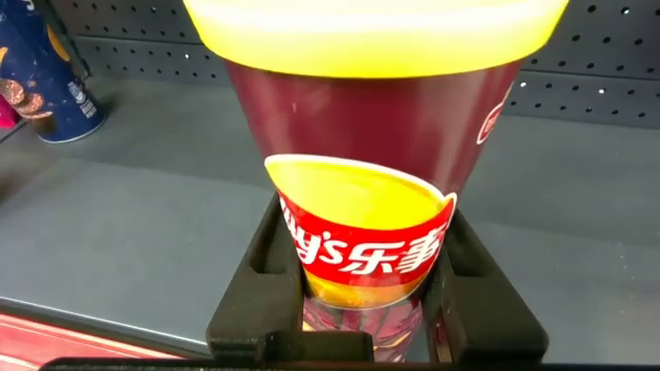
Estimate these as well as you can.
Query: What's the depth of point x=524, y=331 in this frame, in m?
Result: Maybe 0.068 m.
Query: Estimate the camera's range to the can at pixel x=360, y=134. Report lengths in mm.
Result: Its depth is about 47 mm.
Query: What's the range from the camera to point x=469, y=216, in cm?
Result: Its depth is about 27.5 cm.
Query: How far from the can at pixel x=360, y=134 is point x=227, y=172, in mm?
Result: It's about 283 mm.
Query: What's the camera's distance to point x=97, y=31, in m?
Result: 0.403 m from the camera.
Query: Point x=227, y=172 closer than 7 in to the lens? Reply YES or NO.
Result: NO.
